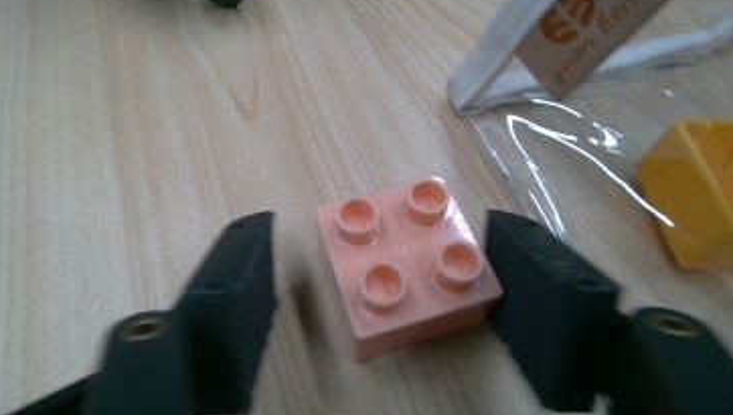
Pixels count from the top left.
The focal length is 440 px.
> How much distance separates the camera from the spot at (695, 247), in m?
0.106
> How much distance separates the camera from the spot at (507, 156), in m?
0.132
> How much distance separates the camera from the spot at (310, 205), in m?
0.121
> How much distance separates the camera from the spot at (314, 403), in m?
0.093
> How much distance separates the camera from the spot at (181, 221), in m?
0.116
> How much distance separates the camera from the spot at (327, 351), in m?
0.099
